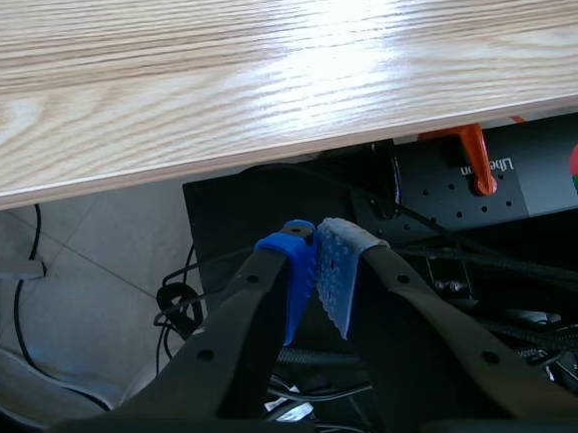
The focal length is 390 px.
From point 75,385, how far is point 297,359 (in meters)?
0.664

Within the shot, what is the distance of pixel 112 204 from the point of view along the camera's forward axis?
0.844 m

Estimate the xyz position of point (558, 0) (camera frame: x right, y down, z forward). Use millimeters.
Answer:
(129, -104, 189)

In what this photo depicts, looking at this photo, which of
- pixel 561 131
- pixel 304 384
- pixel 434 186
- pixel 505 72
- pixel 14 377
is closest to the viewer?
pixel 505 72

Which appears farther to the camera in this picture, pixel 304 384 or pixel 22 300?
pixel 22 300

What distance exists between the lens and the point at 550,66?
18.2cm

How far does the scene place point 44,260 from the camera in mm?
806

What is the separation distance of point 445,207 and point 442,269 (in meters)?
0.069

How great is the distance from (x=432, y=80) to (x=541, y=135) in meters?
0.344

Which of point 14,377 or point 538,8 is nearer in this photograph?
point 538,8

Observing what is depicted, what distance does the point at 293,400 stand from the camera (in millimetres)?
334

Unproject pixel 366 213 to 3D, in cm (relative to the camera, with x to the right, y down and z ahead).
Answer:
(7.7, -0.3, 39.1)

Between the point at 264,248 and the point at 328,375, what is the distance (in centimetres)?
28.3

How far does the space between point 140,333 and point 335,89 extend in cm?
79.2

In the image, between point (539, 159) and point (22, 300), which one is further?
point (22, 300)

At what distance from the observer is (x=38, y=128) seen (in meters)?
0.140

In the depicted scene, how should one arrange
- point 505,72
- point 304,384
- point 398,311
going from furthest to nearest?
point 304,384 > point 505,72 > point 398,311

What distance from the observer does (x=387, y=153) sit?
14.75 inches

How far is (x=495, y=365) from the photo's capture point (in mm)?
63

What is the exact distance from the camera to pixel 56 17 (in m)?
0.147

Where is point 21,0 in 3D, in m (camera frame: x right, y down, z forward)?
(-0.100, -0.081, 0.146)

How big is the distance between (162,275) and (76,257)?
0.181m

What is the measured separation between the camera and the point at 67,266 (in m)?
0.812
